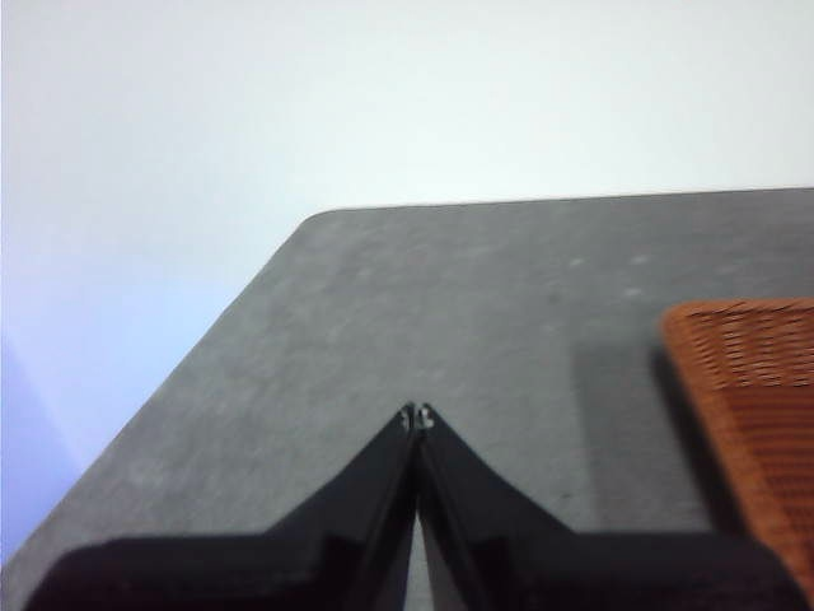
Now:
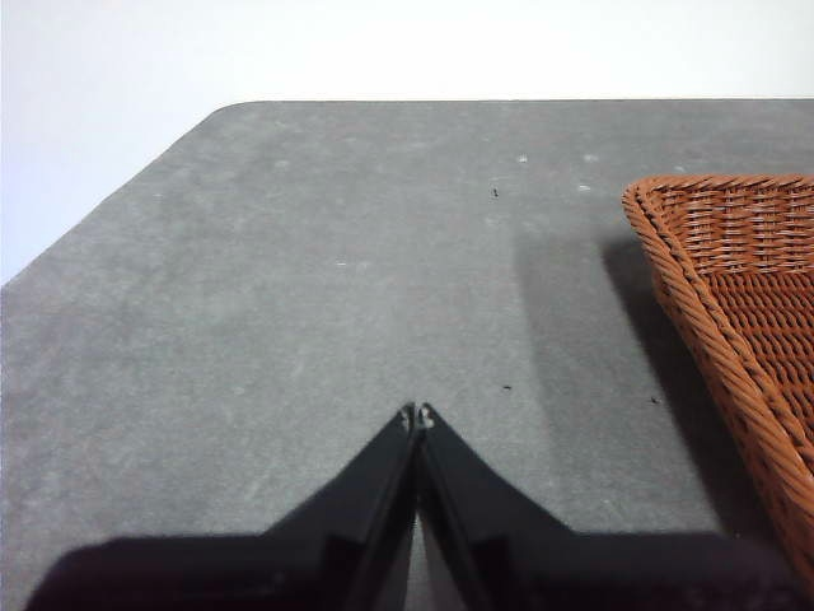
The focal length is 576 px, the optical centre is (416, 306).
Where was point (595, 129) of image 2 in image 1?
[645, 227]
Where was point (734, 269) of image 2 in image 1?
[769, 382]
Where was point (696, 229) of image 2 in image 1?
[731, 348]
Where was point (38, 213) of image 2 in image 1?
[154, 306]
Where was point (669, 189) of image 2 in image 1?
[705, 313]
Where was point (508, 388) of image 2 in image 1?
[565, 498]
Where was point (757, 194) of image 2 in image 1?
[788, 316]
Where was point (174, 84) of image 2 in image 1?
[271, 198]
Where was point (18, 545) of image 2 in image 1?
out of view
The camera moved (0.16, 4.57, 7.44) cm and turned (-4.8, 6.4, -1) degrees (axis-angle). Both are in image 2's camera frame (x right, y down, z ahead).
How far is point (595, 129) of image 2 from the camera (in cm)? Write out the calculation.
In image 1: (645, 227)
Lens distortion: small
Corrected for the turn = (645, 227) rotated by (4.8, -6.4, 1) degrees = (578, 184)
Disparity in y = 184 − 129 = 55 px
Pixels from centre = 184 − 306 = -122 px
Depth = (focal length × move down − pixels from centre × move ahead) / disparity = (576 × 4.57 − (-122) × 7.44) / 55 = (2632.32 − (-907.68)) / 55 = 3540 / 55 = 64.4 cm
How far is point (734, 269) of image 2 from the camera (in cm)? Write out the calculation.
In image 1: (769, 382)
Lens distortion: small
Corrected for the turn = (769, 382) rotated by (4.8, -6.4, 1) degrees = (683, 335)
Disparity in y = 335 − 269 = 66 px
Pixels from centre = 335 − 306 = 29 px
Depth = (focal length × move down − pixels from centre × move ahead) / disparity = (576 × 4.57 − 29 × 7.44) / 66 = (2632.32 − 215.76) / 66 = 2416.56 / 66 = 36.6 cm
